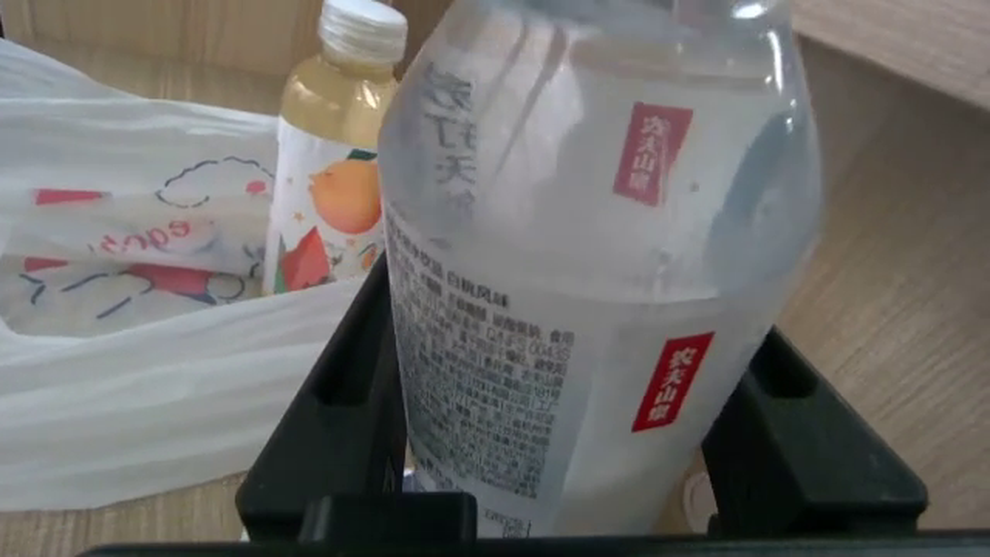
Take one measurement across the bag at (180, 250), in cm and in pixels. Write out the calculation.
Real size ≈ 18.8 cm
Endpoints: (180, 102), (180, 486)
Size in pixels = 486 − 102 = 384 px
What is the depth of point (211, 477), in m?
0.229
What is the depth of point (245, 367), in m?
0.203
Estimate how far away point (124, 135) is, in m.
0.245
